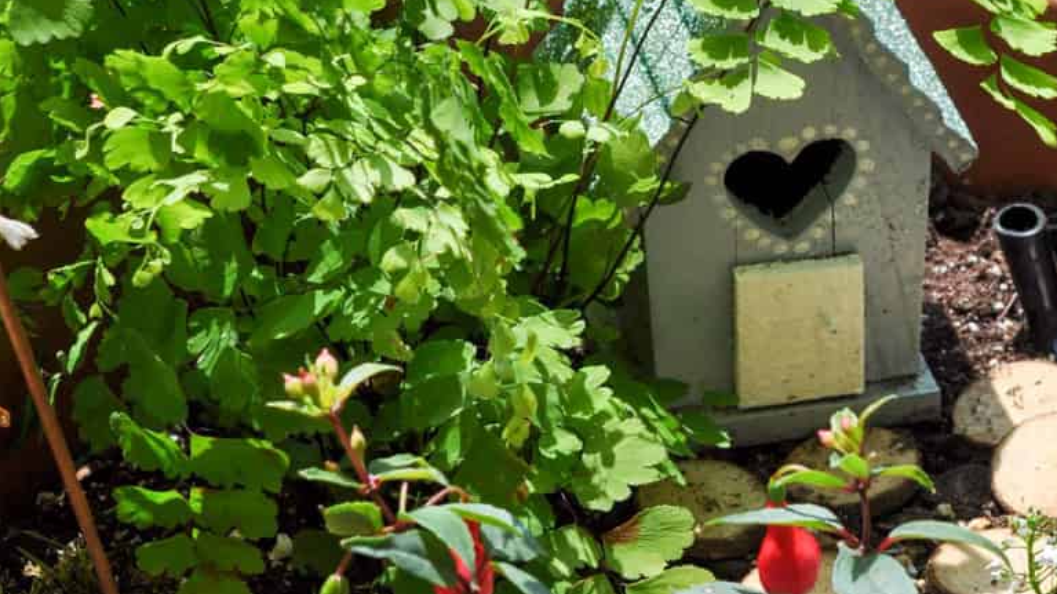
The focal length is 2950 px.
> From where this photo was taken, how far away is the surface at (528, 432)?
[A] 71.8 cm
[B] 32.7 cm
[A] 71.8 cm
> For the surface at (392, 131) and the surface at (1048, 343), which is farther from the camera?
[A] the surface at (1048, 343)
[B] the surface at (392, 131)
[A] the surface at (1048, 343)
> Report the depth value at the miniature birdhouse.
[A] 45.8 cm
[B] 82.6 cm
[B] 82.6 cm
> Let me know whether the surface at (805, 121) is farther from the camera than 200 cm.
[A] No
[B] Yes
[A] No
